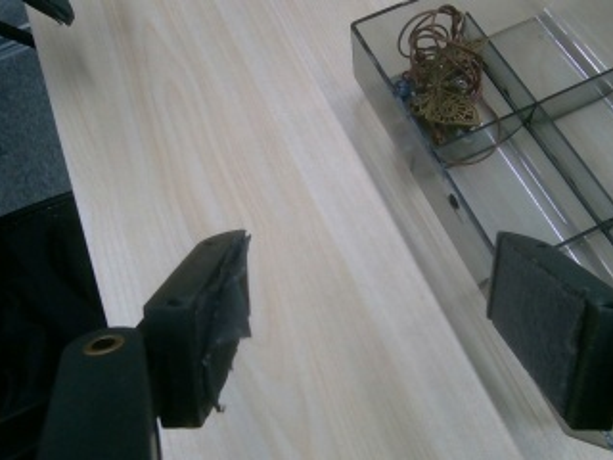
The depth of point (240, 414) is 173 millimetres.
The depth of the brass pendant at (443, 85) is 188 millimetres.
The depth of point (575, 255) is 174 millimetres.
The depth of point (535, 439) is 154 millimetres.
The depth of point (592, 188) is 180 millimetres.
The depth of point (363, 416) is 166 millimetres.
